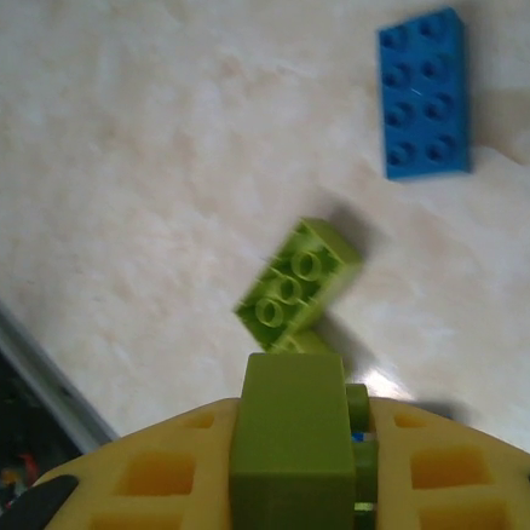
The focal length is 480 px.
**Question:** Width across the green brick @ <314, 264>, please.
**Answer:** roughly 3 centimeters

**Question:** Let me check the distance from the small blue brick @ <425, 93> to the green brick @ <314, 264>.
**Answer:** Somewhere around 9 centimeters.

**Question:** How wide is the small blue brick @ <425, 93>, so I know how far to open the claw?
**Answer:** I'd put it at 3 centimeters.

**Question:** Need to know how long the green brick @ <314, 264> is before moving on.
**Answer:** 7 centimeters or so.

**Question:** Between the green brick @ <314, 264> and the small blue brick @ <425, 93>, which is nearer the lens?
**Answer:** It's the small blue brick.

